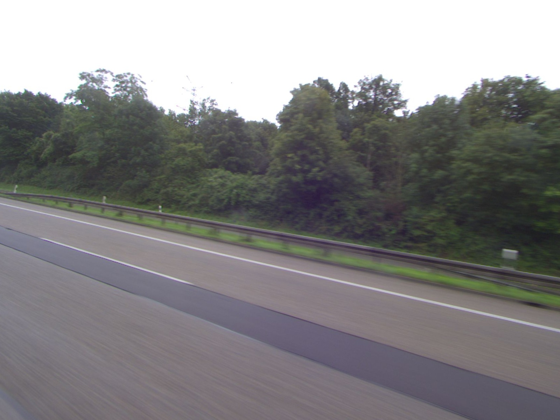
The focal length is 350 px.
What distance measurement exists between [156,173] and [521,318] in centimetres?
4107

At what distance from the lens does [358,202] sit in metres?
30.8

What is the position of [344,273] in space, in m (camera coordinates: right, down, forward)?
(2.01, 1.91, 10.59)

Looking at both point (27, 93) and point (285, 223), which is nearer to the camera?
point (285, 223)

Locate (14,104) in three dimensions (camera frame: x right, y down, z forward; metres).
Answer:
(-38.52, -14.80, 52.90)

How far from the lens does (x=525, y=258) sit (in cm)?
2445

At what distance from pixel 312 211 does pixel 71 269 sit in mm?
26471

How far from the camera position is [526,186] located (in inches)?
905

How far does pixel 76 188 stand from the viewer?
46935 millimetres

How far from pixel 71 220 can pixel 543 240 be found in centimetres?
3170

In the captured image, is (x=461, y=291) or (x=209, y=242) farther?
(x=209, y=242)

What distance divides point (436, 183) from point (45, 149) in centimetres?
5236

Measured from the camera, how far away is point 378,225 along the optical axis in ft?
95.5

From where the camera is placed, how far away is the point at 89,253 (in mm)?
8710

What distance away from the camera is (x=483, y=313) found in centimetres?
719

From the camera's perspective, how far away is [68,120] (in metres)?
50.7

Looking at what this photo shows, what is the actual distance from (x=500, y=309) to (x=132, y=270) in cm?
831

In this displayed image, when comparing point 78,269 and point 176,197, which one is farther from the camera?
point 176,197

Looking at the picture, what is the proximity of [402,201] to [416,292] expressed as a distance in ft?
69.9

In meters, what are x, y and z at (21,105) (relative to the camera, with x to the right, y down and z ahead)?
(-37.60, -14.61, 53.02)

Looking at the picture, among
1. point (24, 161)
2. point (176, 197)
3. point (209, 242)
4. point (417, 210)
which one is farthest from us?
point (24, 161)

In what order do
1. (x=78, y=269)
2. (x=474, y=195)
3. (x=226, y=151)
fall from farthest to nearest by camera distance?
(x=226, y=151) → (x=474, y=195) → (x=78, y=269)

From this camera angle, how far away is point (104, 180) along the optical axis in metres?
44.7
